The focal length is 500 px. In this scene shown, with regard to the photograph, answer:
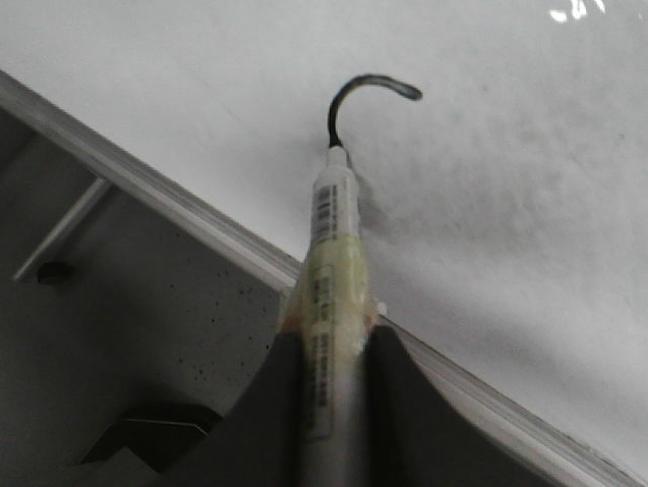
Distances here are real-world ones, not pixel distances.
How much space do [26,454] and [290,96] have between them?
113.2 centimetres

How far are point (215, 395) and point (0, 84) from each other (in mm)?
878

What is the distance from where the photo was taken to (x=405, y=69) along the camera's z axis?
0.492 ft

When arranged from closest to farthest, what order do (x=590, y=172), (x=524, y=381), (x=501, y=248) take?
(x=590, y=172) < (x=501, y=248) < (x=524, y=381)

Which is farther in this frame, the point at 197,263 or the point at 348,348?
the point at 197,263

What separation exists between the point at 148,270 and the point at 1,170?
455 mm

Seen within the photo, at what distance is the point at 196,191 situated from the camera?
0.723ft

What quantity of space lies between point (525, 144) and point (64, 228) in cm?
115.3

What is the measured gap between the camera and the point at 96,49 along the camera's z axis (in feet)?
0.684

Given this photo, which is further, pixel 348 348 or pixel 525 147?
pixel 525 147

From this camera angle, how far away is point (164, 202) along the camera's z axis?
230 millimetres

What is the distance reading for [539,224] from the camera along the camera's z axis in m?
0.153

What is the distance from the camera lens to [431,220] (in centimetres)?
17.0

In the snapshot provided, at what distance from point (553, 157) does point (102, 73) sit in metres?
0.182

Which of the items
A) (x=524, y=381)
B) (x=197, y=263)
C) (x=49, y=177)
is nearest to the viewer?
(x=524, y=381)

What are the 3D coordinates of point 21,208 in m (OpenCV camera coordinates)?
(-0.709, -0.083, 1.185)

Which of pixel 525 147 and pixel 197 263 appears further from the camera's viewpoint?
pixel 197 263

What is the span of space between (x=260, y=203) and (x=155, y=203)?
59mm

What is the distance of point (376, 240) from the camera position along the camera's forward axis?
0.609 ft

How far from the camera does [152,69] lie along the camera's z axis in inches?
7.84

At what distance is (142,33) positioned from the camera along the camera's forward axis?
0.193 metres

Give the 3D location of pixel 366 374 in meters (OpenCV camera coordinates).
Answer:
(0.008, 0.026, 0.099)

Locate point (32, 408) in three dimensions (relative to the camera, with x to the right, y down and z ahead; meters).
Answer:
(-0.601, 0.338, 1.047)
